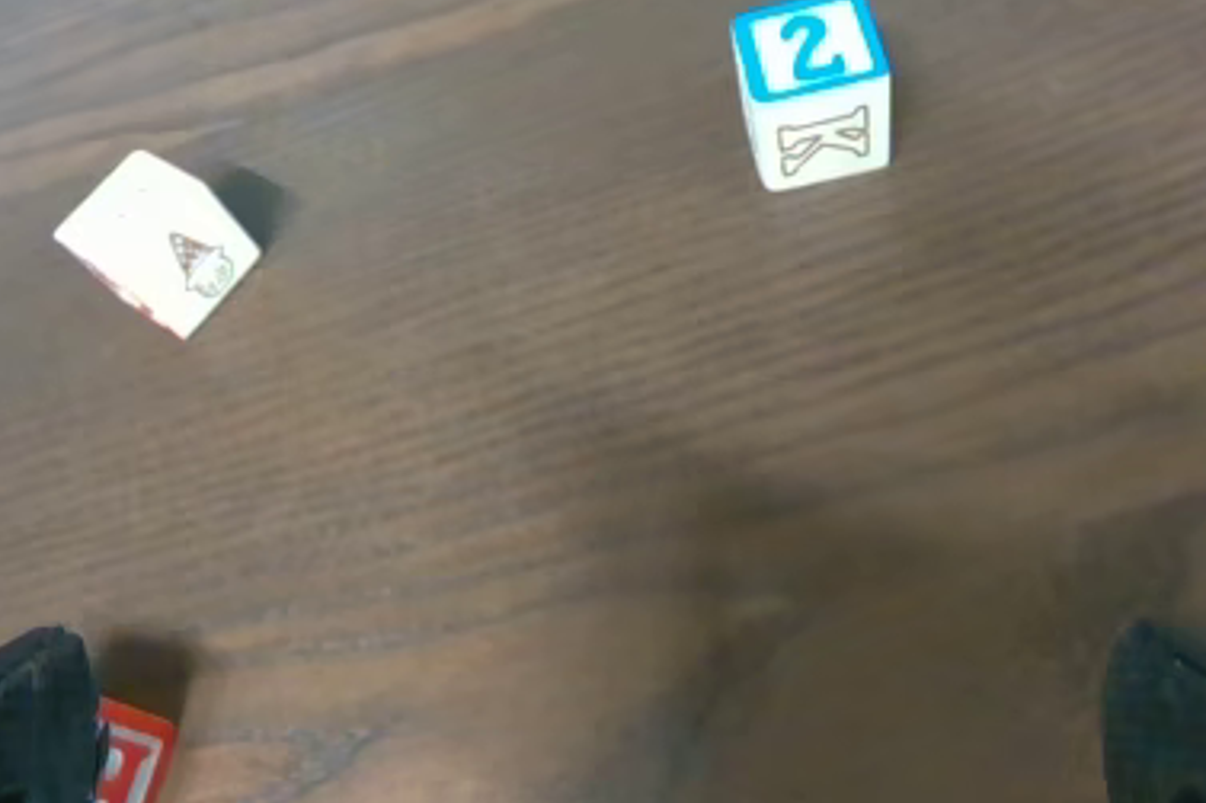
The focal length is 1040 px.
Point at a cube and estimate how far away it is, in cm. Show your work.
Position in the image: (810, 59)
Edges: (796, 2), (836, 176)
Apparent span = sqrt((836 - 796)^2 + (176 - 2)^2) = 179 px
Real span: about 4.0 cm
Depth = focal length * real span / apparent span = 1040 * 4.0 / 179 = 23.2 cm
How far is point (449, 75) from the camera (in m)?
0.291
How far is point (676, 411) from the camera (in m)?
0.218
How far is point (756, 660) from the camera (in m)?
0.188
